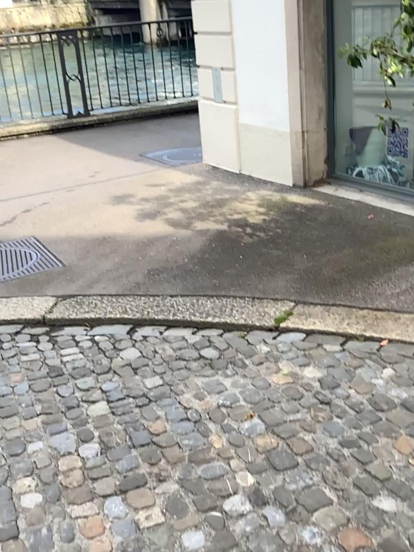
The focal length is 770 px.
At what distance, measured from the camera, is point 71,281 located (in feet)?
15.9

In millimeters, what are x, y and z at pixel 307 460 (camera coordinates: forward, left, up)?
(2707, -356, -654)

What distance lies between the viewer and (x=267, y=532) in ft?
7.68

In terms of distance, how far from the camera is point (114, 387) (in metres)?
3.49

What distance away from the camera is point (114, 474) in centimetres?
279

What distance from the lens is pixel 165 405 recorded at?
128 inches

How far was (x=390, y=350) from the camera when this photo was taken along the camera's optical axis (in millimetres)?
3482

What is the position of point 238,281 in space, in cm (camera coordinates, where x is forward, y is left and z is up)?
(449, -18, -3)

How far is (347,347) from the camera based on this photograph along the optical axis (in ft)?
11.7

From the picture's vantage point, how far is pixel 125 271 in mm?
4924

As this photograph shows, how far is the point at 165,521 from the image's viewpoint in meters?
2.48
